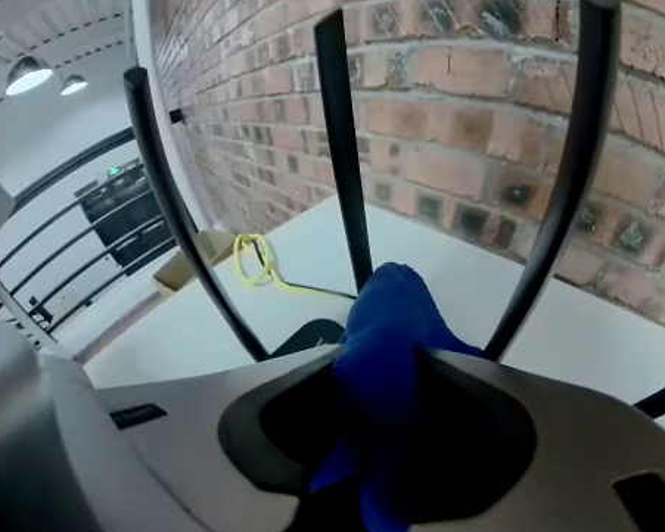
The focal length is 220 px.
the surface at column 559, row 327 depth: 15.8 cm
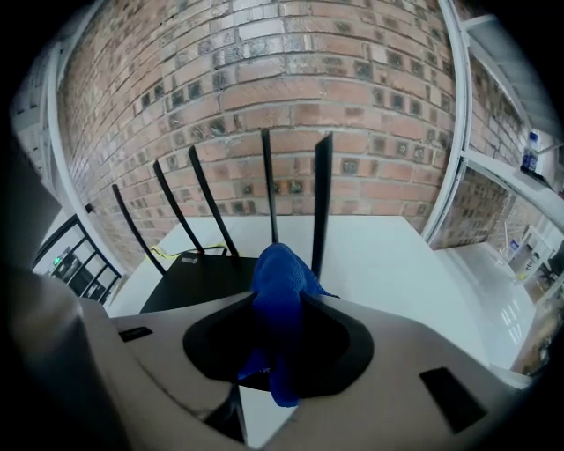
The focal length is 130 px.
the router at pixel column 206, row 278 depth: 19.6 cm
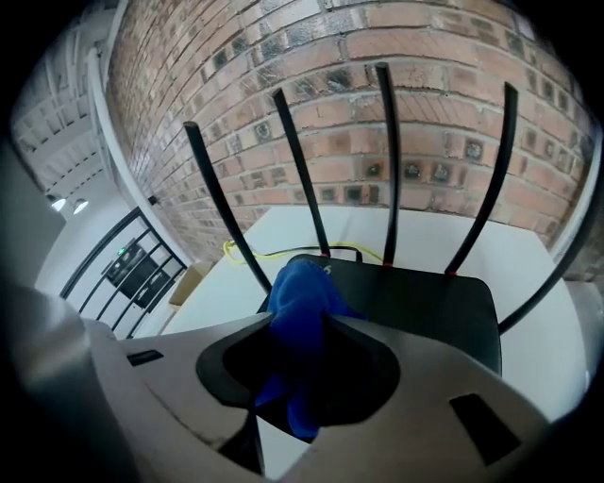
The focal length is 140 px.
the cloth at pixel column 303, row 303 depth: 9.0 cm
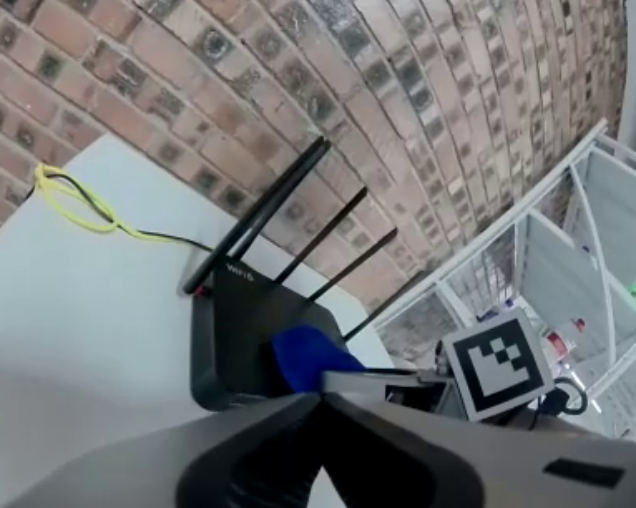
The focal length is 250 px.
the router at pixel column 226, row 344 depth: 21.1 cm
